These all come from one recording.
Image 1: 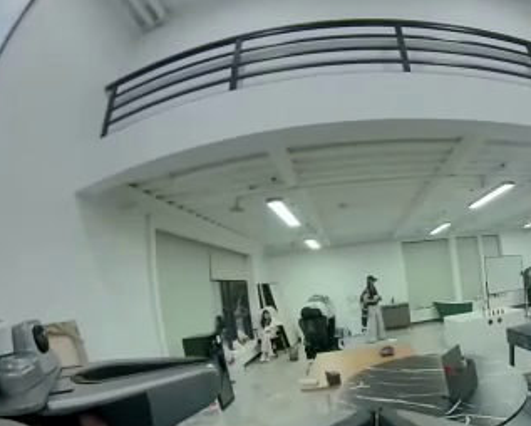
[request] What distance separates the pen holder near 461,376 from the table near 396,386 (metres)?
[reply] 0.32 meters.
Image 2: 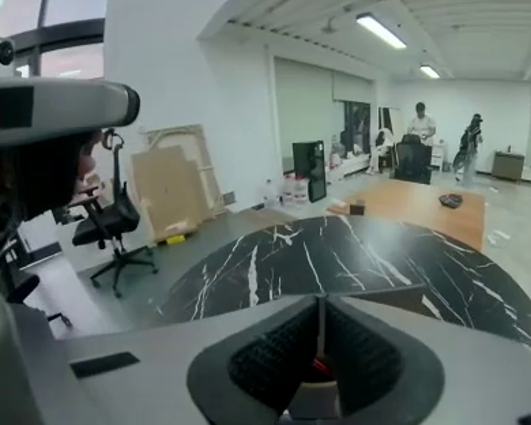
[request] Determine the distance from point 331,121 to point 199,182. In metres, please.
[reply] 3.54 meters.
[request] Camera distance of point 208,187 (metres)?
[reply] 3.19 meters.
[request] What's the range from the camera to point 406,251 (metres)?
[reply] 0.47 meters.
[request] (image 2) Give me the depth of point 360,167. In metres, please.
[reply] 5.34 meters.
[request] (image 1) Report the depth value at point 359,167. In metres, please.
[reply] 3.28 meters.
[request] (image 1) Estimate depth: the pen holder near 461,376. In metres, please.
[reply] 0.59 meters.
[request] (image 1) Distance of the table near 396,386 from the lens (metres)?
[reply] 0.82 meters.
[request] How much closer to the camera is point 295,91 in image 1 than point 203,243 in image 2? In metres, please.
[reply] 0.42 meters.
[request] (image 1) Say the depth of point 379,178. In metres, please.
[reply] 3.57 meters.
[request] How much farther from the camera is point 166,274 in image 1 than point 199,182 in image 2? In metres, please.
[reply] 1.22 meters.
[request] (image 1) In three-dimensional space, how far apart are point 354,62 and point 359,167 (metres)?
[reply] 1.36 meters.
